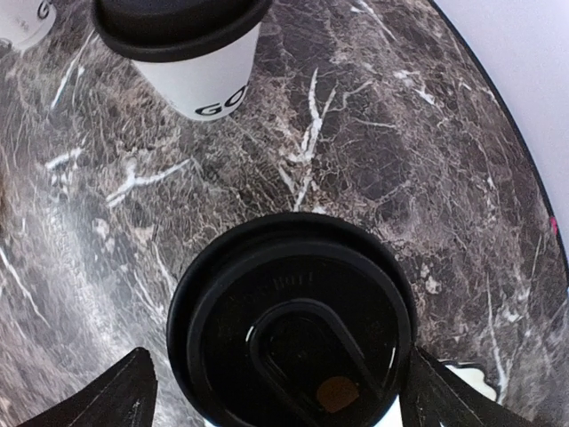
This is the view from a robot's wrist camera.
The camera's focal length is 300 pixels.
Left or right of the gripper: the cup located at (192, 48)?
Left
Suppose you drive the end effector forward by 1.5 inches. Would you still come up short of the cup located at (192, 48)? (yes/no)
Yes
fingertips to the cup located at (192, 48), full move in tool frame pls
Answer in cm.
3.4 centimetres to the left; 10.1 centimetres up; 6.2 centimetres forward
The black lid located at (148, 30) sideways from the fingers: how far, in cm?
5.1 centimetres to the left
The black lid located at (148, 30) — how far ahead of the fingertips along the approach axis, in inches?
2.2 inches
